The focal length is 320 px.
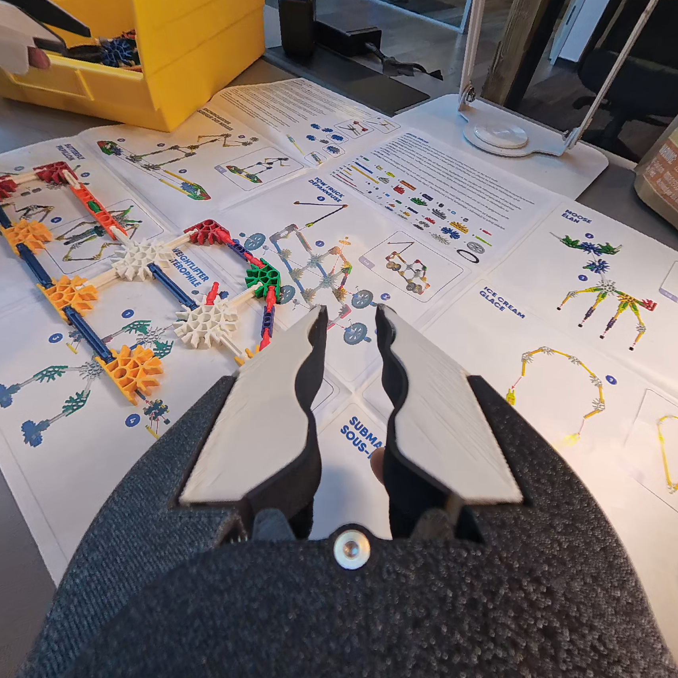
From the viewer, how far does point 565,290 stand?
0.780ft

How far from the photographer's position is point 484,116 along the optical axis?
0.395 meters

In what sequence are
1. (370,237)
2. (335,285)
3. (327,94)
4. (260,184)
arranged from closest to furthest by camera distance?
(335,285) < (370,237) < (260,184) < (327,94)

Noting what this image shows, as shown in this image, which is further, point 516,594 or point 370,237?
point 370,237

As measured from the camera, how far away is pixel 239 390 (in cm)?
9.0

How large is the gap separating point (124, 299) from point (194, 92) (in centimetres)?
27.7

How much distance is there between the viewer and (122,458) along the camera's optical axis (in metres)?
0.163

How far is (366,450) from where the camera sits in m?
0.168

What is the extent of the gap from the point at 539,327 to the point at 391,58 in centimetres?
51.9

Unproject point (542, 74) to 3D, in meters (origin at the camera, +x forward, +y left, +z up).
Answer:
(2.547, -1.665, 2.155)

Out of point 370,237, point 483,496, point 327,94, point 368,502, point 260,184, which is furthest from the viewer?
point 327,94

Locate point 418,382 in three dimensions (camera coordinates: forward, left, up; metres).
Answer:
(0.091, -0.023, -0.013)

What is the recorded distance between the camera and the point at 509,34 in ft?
6.047

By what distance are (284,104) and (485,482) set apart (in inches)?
17.86

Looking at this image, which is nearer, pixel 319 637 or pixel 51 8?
pixel 319 637

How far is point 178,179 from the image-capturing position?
0.957 feet

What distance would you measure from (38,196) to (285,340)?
29.7cm

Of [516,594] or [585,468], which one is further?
[585,468]

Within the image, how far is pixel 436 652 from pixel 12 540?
187 millimetres

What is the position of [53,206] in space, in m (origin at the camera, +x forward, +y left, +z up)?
(0.266, 0.224, 0.104)

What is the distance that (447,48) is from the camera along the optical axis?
2.736 meters

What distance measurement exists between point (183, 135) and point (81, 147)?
0.090 m

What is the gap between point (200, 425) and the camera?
0.261 ft
